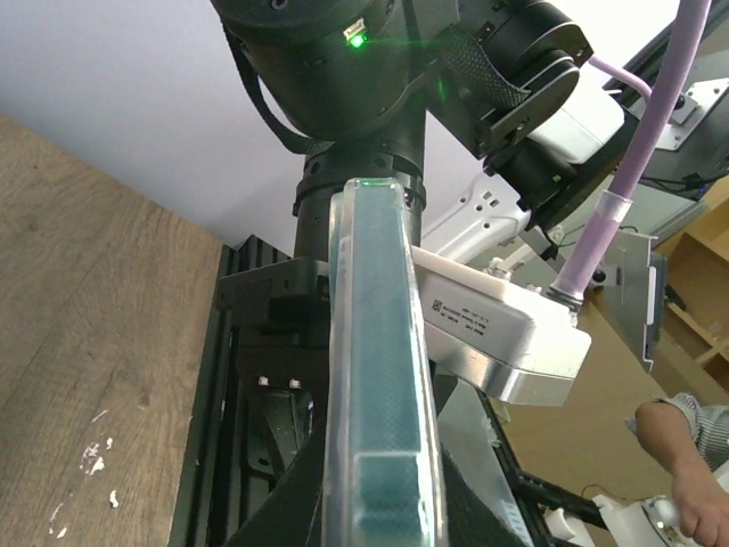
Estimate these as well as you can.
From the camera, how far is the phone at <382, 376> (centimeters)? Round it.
Around 6 centimetres.
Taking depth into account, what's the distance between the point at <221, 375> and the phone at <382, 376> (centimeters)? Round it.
Around 45 centimetres.
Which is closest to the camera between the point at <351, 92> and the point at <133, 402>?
The point at <351, 92>.
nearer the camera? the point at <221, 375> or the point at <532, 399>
The point at <532, 399>.
